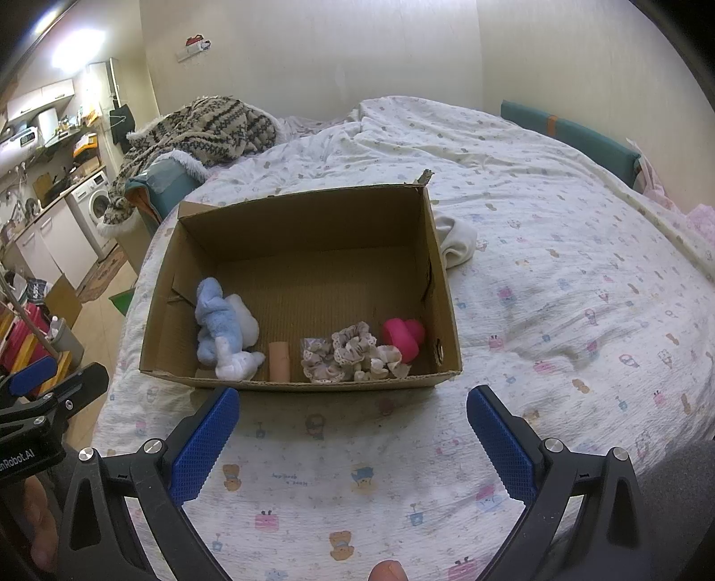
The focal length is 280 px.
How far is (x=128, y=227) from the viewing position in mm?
639

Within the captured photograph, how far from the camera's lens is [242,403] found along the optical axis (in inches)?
10.32

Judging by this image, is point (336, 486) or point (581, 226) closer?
point (336, 486)

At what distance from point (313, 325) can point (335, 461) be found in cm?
15.1

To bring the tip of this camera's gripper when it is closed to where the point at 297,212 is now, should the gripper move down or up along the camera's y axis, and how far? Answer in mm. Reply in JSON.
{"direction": "up", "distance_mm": 142}

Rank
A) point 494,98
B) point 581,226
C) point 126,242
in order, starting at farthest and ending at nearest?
point 494,98
point 126,242
point 581,226

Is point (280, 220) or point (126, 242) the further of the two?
point (126, 242)

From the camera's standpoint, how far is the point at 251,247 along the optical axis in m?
0.331

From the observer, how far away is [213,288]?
0.879 ft

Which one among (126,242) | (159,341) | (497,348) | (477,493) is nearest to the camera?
(477,493)

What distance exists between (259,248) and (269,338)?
0.119 m

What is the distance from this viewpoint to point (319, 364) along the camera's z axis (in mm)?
260

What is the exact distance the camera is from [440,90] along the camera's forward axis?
4.102 ft

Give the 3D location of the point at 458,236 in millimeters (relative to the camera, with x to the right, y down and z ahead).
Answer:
(135, -97, 335)

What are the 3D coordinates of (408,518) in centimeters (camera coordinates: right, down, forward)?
(4.1, 16.3, 16.7)

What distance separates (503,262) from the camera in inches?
14.02

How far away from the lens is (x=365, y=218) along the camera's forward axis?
291 millimetres

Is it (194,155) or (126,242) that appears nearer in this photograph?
(194,155)

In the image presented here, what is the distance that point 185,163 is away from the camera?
557mm

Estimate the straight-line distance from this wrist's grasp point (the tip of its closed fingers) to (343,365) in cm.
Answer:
12.4

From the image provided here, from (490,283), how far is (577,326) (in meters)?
0.136

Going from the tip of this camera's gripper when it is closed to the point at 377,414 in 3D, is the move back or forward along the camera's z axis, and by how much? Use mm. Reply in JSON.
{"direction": "forward", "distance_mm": 113}

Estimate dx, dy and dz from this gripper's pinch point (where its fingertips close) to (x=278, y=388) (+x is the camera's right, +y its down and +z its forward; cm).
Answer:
(-6.4, 2.7, 8.4)

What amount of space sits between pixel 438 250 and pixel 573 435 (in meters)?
0.216

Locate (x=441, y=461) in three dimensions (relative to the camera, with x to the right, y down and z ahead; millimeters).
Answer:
(72, 127, 197)

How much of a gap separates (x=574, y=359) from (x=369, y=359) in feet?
0.791

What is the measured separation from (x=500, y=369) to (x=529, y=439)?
0.227m
